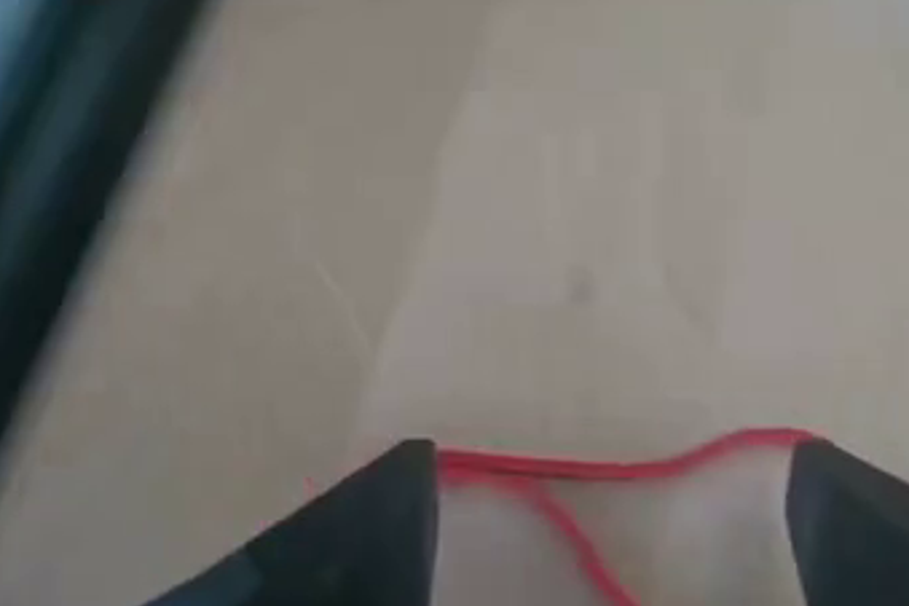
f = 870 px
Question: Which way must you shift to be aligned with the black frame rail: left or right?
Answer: Left.

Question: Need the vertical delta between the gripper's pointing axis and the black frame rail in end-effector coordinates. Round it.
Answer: Up by 2 cm.

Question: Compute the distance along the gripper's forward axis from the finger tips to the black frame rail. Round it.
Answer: 3 cm.

